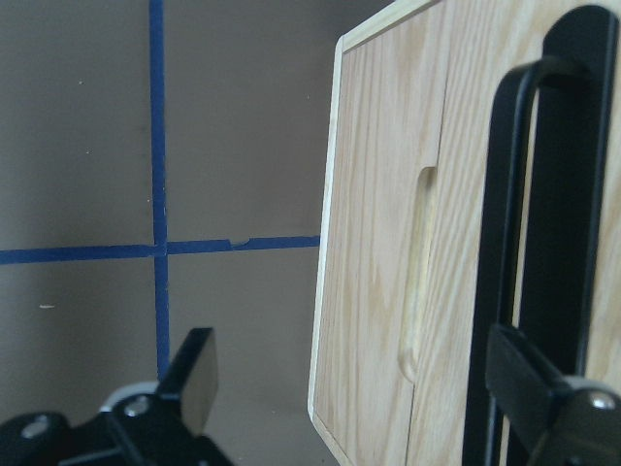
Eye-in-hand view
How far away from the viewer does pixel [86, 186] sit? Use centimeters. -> Roughly 32.8 cm.
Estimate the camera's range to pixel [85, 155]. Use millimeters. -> It's about 325 mm away.
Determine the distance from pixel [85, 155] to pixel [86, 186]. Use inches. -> The distance is about 0.9 in.
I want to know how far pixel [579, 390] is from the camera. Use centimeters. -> Pixel [579, 390] sits about 10.9 cm away.
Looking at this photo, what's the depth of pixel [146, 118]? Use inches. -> Approximately 13.2 in.
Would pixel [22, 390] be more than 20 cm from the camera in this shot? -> Yep.
